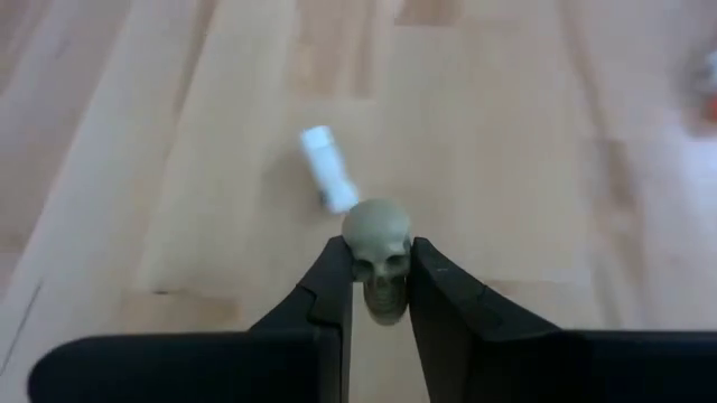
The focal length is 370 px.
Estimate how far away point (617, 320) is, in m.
0.13
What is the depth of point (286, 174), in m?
0.15
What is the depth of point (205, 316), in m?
0.13
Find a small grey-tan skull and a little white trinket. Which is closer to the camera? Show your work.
Small grey-tan skull: at (379, 254), depth ~ 9.5 cm
Little white trinket: at (327, 165), depth ~ 14.0 cm
Depths: 9.5 < 14.0
Closer: small grey-tan skull
